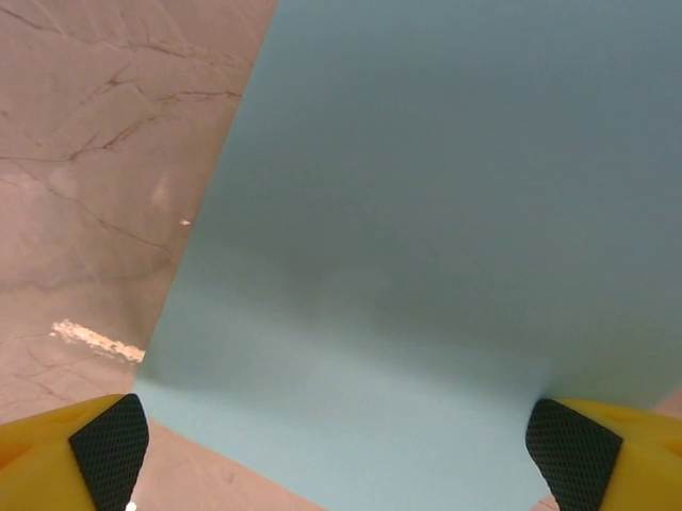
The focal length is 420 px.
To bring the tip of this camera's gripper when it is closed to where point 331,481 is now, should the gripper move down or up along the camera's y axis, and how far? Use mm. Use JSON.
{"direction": "down", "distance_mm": 24}

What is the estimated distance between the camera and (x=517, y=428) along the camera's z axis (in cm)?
9.3

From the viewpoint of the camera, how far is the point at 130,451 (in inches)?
3.46

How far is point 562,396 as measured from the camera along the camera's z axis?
3.44 inches

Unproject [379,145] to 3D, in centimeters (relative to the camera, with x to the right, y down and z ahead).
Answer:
(0.8, -2.0, 7.4)

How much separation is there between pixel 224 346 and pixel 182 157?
43 millimetres

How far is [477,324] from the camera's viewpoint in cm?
8.4

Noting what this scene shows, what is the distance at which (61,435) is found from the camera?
0.071 meters

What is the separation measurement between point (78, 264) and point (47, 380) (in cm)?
4.0

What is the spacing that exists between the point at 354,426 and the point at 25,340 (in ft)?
0.282

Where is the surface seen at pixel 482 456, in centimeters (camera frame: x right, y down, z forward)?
(3.4, 4.7, 9.7)

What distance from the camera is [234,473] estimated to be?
113 mm

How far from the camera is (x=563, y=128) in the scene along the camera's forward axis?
2.69 inches

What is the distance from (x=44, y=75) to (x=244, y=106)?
0.039 m

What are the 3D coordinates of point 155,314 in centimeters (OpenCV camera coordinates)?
(-4.2, 1.3, 9.6)

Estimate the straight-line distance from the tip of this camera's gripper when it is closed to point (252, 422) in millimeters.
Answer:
26

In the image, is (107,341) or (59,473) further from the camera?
(107,341)

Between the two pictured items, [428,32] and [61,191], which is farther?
[61,191]

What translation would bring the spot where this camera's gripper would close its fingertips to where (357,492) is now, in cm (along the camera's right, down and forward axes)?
(0.4, 2.6, 1.6)

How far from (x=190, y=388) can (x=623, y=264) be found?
0.098 metres

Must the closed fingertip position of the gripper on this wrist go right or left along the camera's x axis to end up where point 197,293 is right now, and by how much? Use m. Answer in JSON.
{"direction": "left", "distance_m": 0.032}

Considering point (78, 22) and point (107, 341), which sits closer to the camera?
point (78, 22)

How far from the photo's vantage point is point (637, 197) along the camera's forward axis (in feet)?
0.232

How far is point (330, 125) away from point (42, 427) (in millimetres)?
75

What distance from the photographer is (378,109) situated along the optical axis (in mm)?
72
